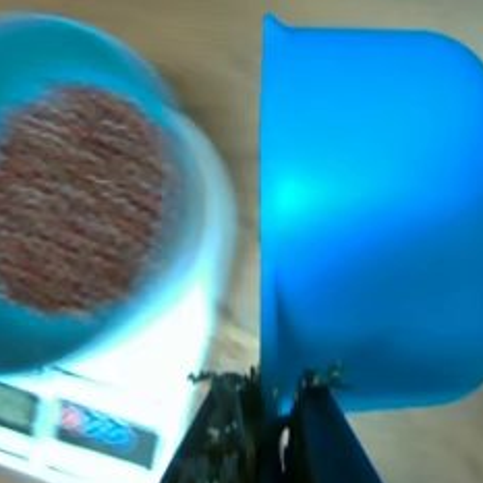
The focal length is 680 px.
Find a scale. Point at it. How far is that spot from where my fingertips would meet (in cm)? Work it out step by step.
Where the fingertips would meet: at (287, 411), depth ≈ 9.5 cm
Scale: at (79, 423), depth ≈ 37.0 cm
Ahead = object depth − fingertip depth = 37.0 − 9.5 = 27.5 cm
Right of the fingertips ≈ -11.5 cm
Down from the fingertips ≈ 10.9 cm
Distance = √(ahead² + right² + down²) = √(27.5² + (-11.5)² + 10.9²) = 31.7 cm
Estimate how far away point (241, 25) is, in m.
0.41
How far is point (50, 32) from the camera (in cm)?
32.3
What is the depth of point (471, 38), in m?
0.38
